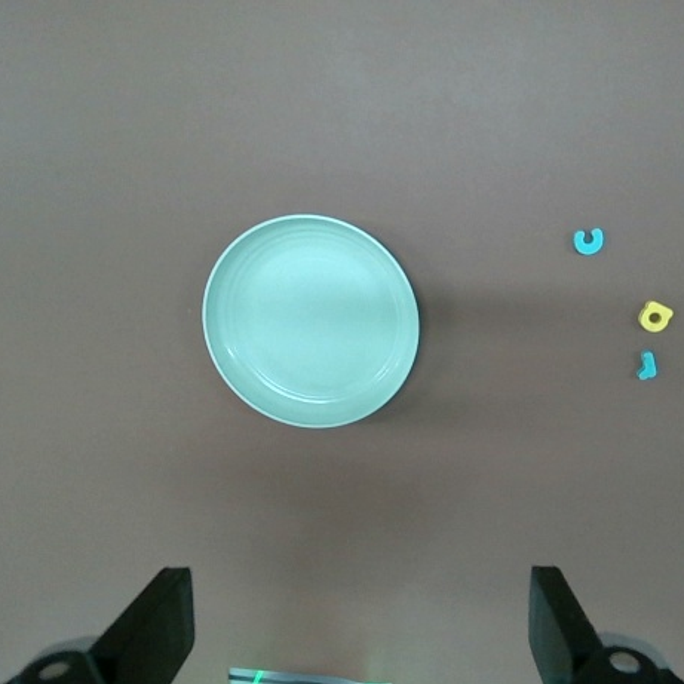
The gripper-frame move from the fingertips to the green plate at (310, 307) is seven centimetres to the left, eight centimetres up and thirty-eight centimetres forward.
